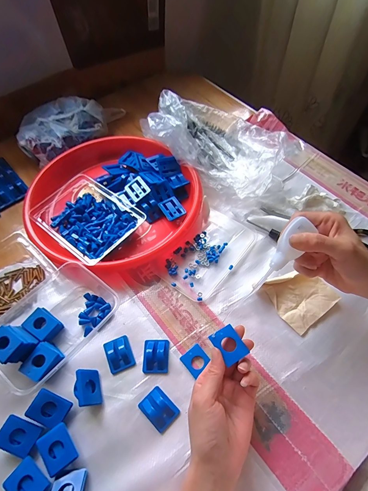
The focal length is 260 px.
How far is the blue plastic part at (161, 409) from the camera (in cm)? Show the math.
Endpoints: (145, 396), (171, 424)
Real size ≈ 4.8 cm
Apparent size = √((171 - 145)² + (424 - 396)²) = 38 px
Depth = focal length × real size / apparent size = 260 × 4.8 / 38 = 32.8 cm
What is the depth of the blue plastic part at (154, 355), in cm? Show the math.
Endpoints: (156, 339), (156, 374)
Real size ≈ 4.7 cm
Apparent size = 374 - 339 = 35 px
Depth = focal length × real size / apparent size = 260 × 4.7 / 35 = 34.9 cm
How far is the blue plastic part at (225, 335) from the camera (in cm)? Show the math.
Endpoints: (219, 329), (239, 360)
Real size ≈ 4.3 cm
Apparent size = √((239 - 219)² + (360 - 329)²) = 37 px
Depth = focal length × real size / apparent size = 260 × 4.3 / 37 = 30.2 cm
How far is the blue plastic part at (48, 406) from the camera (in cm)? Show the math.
Endpoints: (32, 401), (64, 419)
Real size ≈ 4.6 cm
Apparent size = √((64 - 32)² + (419 - 401)²) = 37 px
Depth = focal length × real size / apparent size = 260 × 4.6 / 37 = 32.3 cm
